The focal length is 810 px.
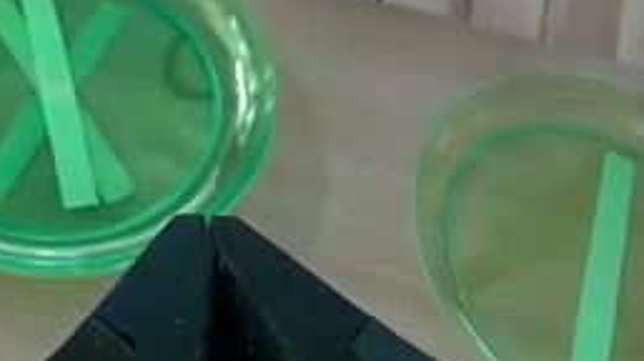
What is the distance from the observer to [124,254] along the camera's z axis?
0.261 metres

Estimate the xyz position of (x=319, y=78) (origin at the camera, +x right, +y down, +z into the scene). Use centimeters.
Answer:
(-0.2, -4.1, 33.5)

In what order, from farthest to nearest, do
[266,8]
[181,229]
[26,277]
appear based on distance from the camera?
[266,8] → [26,277] → [181,229]

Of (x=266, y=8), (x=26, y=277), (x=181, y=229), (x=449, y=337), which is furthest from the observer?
(x=266, y=8)

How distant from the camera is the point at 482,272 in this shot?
12.28 inches

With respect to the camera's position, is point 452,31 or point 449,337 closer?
point 449,337

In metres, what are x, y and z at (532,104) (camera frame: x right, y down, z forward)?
(0.084, -0.032, 0.361)

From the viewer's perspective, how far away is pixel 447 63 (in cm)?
36.3

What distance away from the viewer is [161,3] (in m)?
0.318

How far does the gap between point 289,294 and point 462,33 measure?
311 mm

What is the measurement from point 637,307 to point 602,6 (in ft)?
0.715

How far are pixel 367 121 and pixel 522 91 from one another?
0.074 metres

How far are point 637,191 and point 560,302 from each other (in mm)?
67

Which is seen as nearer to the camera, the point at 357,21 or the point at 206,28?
the point at 206,28

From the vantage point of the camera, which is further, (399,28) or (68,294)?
(399,28)

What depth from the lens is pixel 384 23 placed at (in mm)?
364

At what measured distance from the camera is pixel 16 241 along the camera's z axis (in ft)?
0.826

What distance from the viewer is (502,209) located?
32.9cm

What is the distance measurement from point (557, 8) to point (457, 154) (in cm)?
17.2

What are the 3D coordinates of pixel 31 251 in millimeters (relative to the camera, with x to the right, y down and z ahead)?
(-93, 24, 252)

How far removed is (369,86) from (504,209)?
2.74 inches

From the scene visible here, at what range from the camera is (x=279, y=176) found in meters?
0.303

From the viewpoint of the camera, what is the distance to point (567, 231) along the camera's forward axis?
0.332m
